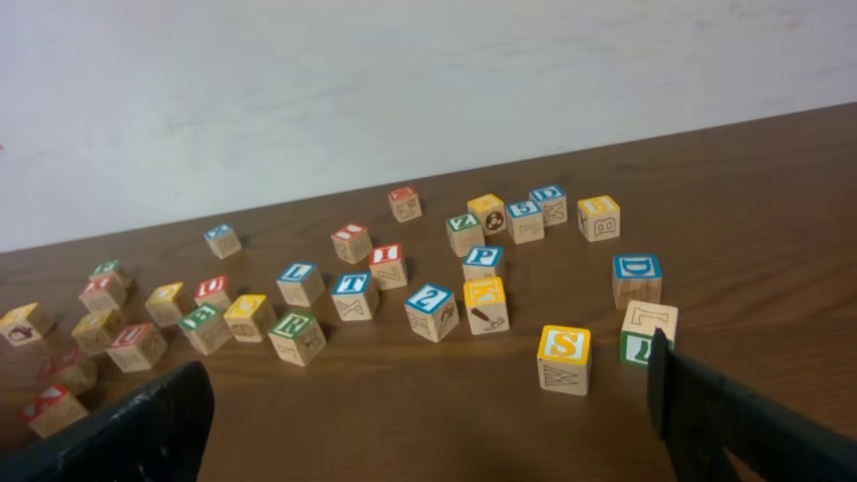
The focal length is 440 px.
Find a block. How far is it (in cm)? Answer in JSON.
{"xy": [564, 359], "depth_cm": 26.7}
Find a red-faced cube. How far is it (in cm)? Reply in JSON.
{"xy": [388, 268], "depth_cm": 40.4}
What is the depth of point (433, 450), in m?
0.27
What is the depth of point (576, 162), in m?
0.57
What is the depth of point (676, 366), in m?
0.09
